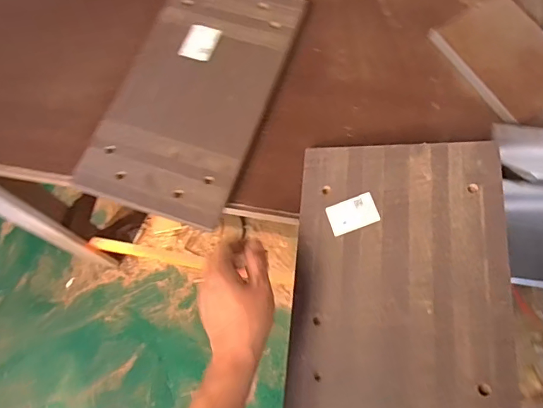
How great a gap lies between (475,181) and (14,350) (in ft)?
4.530

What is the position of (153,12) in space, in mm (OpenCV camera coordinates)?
(-190, -308, 722)

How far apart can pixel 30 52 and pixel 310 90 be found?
444 mm

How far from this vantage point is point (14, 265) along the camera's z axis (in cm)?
145.8

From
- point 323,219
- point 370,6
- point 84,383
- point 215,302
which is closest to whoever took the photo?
point 215,302

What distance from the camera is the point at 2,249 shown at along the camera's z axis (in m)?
1.479

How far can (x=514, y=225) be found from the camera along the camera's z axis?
0.599 meters

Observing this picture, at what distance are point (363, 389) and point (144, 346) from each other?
0.986m

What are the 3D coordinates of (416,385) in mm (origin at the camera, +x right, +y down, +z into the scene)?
(154, 192, 483)

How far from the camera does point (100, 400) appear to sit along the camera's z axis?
131.9 centimetres

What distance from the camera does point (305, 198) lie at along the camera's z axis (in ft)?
1.940

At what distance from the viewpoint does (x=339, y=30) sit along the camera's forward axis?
0.709m

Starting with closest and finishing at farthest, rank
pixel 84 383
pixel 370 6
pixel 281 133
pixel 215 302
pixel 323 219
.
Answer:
1. pixel 215 302
2. pixel 323 219
3. pixel 281 133
4. pixel 370 6
5. pixel 84 383

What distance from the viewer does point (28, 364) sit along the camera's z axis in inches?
53.33

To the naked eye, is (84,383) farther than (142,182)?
Yes

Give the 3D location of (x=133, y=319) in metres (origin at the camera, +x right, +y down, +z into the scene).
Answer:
(-0.407, 0.341, 1.354)

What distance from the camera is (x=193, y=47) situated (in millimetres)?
687

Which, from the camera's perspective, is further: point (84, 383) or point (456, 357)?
point (84, 383)

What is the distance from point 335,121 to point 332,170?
0.090 meters

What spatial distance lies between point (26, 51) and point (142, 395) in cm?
97.7

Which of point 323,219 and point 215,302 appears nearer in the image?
point 215,302

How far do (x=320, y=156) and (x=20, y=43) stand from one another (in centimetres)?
51.4

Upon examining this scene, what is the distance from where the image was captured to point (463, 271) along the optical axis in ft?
1.666
